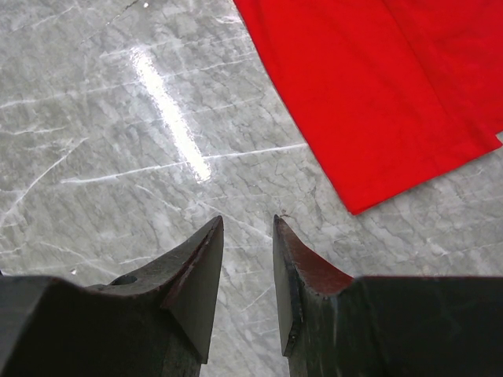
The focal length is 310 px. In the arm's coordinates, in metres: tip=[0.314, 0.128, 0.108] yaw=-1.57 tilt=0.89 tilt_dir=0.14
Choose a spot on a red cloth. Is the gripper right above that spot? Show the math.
Red cloth: pixel (388, 84)
Going straight down, the gripper lands at: (274, 209)
Gap right in the picture: about 0.086 m
Gap up in the picture: about 0.093 m
Picture right, in the arm's axes = (cos(yaw), sin(yaw)) = (cos(-1.57), sin(-1.57)) = (0.001, -1.000)
Picture up, in the arm's axes = (-sin(yaw), cos(yaw)) = (1.000, 0.001)
Move = gap right * picture right + gap up * picture up = 0.086 * (0.001, -1.000) + 0.093 * (1.000, 0.001) = (0.093, -0.086) m
Goal = tip + move = (0.314, 0.128) + (0.093, -0.086) = (0.407, 0.042) m
Length of the move = sqrt(0.093^2 + (-0.086)^2) = 0.127 m
Lined up (within 0.02 m)? 0.127 >= 0.02, so no
